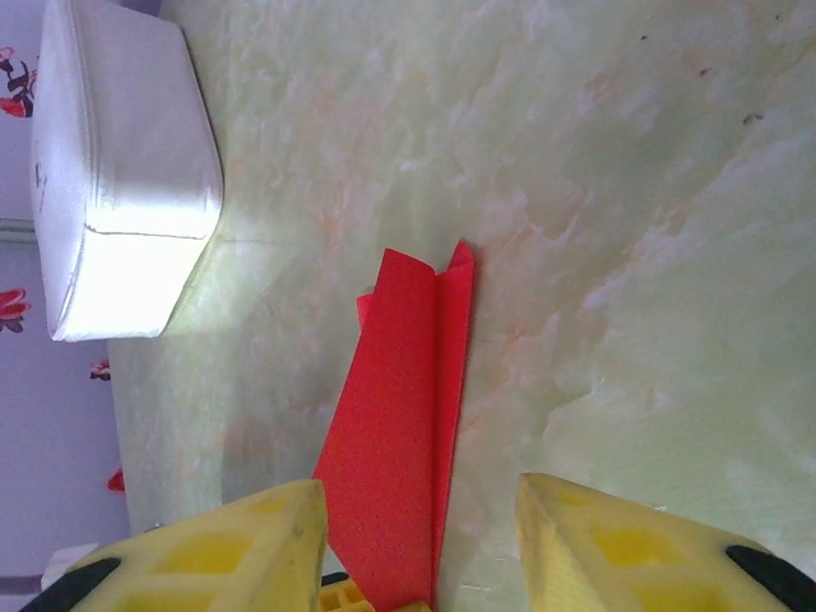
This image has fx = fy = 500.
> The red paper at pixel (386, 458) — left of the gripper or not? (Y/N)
Y
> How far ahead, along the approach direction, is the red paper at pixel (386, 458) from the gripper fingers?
9 cm
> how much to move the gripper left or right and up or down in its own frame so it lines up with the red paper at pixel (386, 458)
left 1 cm, down 7 cm
